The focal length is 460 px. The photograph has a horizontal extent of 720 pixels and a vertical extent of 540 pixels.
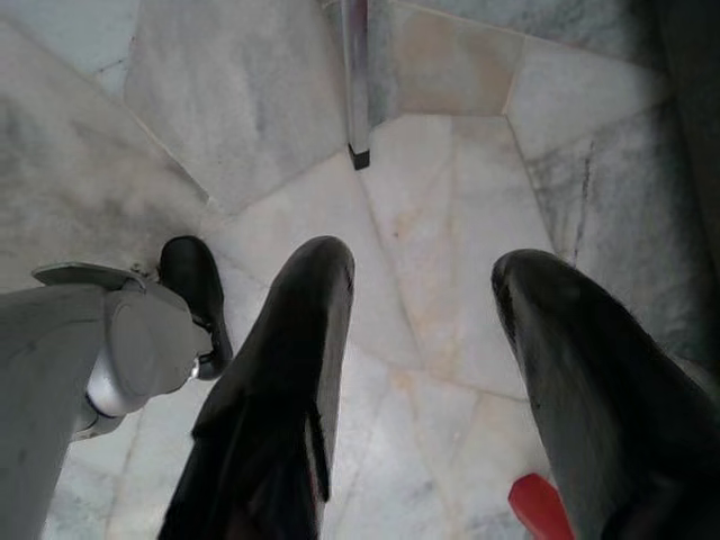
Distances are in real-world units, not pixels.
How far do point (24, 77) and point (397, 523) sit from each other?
81.6 cm

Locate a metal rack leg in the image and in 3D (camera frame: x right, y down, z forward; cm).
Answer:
[354,68], at (-0.6, -20.1, 46.2)

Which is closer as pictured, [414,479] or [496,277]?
[496,277]

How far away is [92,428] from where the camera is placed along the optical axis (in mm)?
276

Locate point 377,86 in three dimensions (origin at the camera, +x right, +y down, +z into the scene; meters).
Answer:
(0.023, -0.248, 0.630)

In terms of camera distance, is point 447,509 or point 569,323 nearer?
point 569,323

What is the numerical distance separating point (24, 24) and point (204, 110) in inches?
8.96

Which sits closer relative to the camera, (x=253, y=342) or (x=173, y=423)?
(x=253, y=342)

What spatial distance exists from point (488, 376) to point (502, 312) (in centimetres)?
66.1

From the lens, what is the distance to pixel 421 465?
28.28 inches

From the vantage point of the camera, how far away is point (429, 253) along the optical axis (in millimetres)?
674

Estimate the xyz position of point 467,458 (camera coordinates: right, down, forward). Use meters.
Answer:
(0.170, 0.307, 0.731)

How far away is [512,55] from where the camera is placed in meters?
0.66

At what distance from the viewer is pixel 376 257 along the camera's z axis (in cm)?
66.1

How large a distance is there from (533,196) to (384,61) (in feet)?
0.97

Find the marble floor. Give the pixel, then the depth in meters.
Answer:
(429, 203), 0.665 meters

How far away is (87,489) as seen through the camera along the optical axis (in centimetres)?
62.6

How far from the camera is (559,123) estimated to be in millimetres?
683

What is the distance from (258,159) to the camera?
0.62 metres
